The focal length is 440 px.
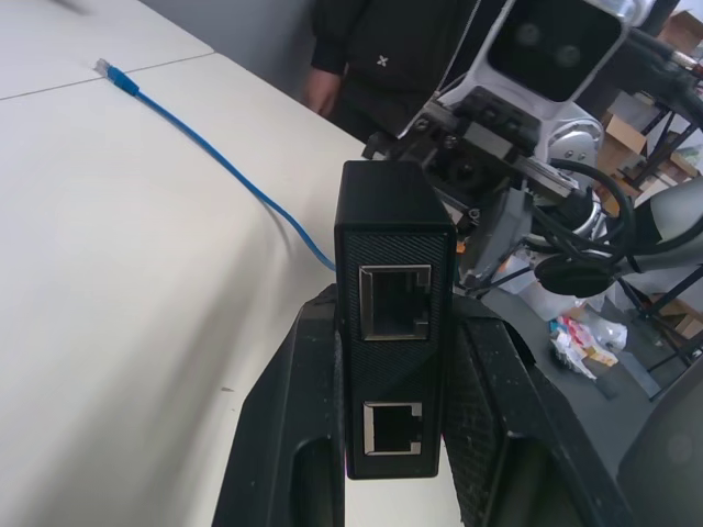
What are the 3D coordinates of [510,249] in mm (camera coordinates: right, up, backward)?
(58, 5, -158)

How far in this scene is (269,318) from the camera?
27.3cm

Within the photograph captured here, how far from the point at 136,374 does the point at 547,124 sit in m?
0.210

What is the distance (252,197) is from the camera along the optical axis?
362mm

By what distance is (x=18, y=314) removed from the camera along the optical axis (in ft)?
0.626

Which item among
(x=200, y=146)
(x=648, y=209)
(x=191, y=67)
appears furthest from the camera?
(x=191, y=67)

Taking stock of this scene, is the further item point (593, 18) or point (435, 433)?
point (593, 18)

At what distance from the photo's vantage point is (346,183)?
0.316 ft

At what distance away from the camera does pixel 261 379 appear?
0.069 metres

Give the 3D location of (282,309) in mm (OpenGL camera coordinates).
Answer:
(-45, -29, -286)

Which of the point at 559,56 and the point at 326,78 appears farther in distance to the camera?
the point at 326,78

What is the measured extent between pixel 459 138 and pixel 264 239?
193 mm

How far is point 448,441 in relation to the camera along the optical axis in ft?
0.265

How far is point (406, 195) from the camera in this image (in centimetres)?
8.7

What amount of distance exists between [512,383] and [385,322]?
24 mm

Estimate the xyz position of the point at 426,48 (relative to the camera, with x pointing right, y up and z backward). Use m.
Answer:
(0.150, 0.434, -0.866)

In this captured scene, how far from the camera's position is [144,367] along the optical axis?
20.6cm

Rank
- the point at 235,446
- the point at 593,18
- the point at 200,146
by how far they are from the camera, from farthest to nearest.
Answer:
the point at 200,146, the point at 593,18, the point at 235,446

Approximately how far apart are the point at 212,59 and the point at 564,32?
0.523 meters

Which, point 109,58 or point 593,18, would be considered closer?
point 593,18

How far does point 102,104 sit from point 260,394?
36.8cm

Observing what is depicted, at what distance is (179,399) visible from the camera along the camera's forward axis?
8.02 inches

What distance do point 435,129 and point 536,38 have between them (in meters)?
0.047
